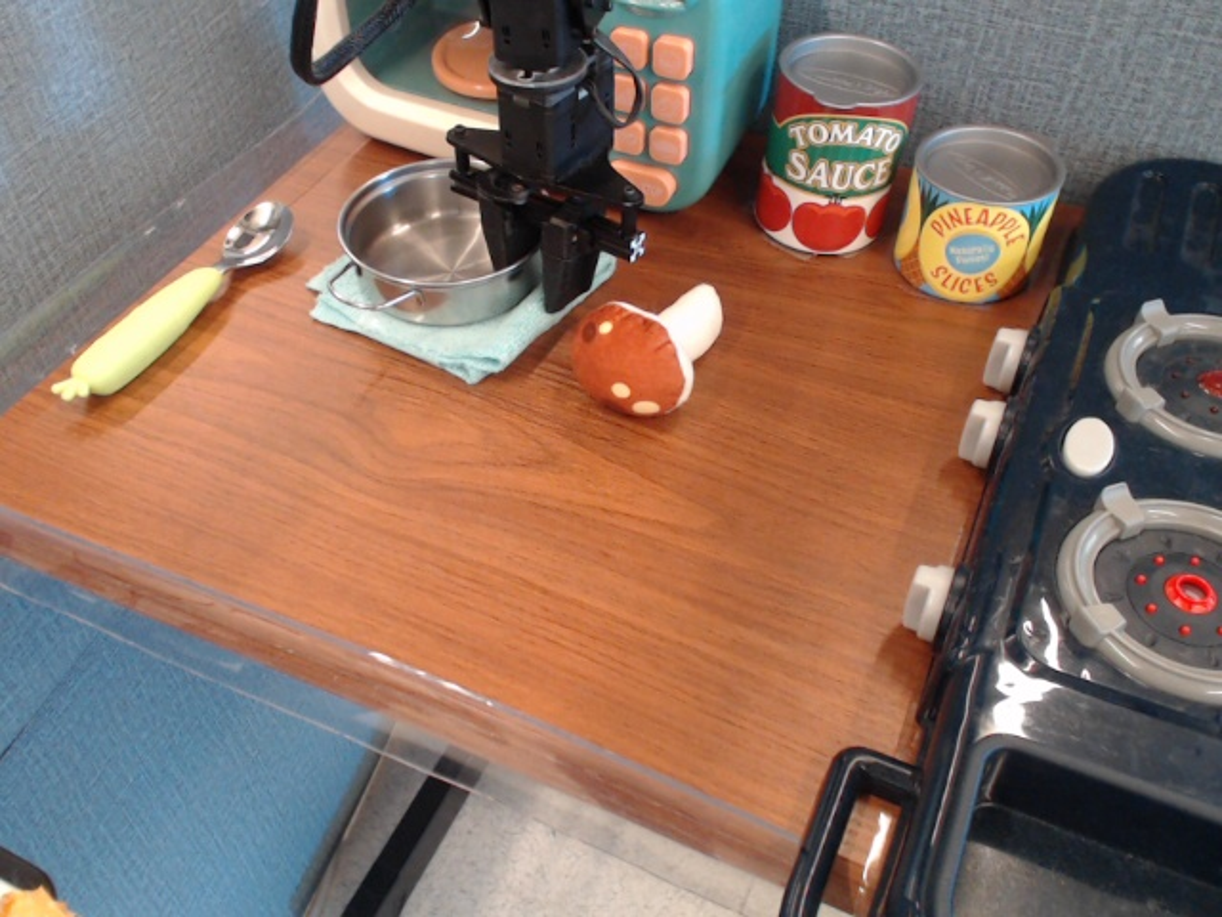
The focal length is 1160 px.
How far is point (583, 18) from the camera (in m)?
0.44
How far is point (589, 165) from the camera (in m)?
0.49
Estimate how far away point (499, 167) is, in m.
0.50
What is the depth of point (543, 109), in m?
0.46
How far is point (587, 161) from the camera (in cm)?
49.4
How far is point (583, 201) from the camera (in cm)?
49.1
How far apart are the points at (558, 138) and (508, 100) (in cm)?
2.5
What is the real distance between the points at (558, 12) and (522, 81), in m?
0.03
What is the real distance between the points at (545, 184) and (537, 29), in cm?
6.4
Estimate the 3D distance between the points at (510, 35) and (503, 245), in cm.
10.1
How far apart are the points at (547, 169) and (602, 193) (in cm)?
2.6
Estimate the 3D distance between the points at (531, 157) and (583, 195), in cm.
2.7
